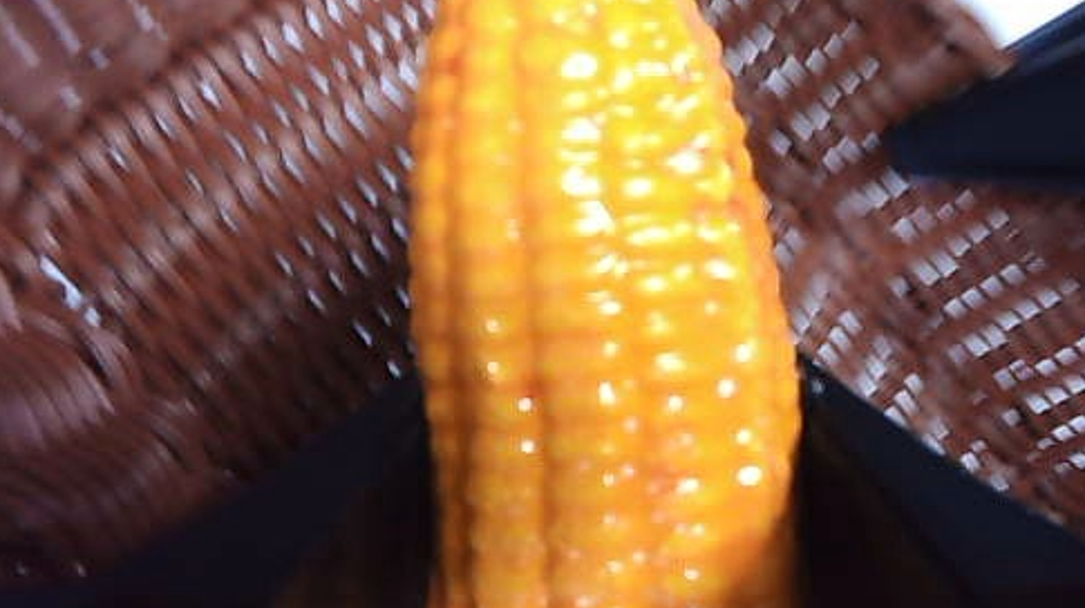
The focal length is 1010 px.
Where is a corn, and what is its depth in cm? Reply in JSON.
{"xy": [600, 318], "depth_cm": 10.2}
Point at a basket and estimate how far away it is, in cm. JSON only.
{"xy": [171, 141], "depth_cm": 23.2}
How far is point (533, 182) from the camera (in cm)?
10.3
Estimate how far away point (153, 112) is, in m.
0.232
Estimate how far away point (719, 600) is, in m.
0.102
